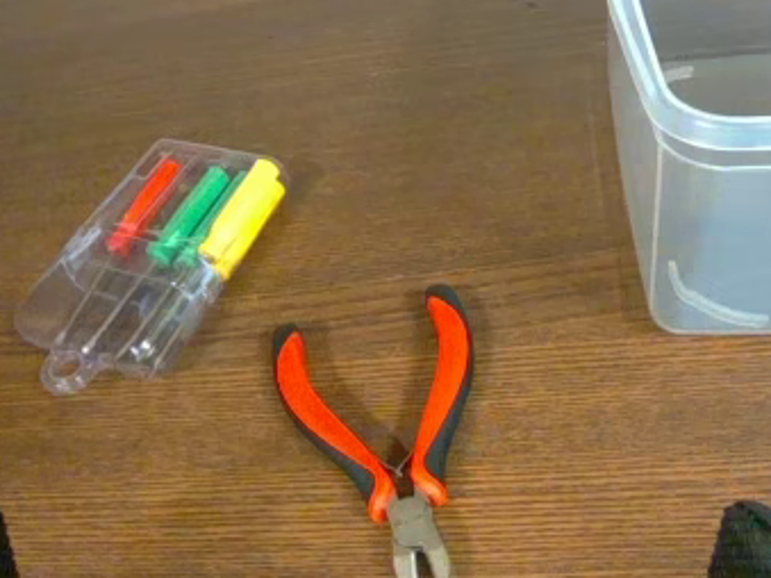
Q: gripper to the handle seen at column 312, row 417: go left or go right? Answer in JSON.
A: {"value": "left"}
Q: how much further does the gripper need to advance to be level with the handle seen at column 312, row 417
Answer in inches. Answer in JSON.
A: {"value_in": 5.1}
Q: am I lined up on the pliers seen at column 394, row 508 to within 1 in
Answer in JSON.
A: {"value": false}
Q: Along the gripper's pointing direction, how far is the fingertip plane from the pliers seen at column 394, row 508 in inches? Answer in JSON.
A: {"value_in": 3.9}
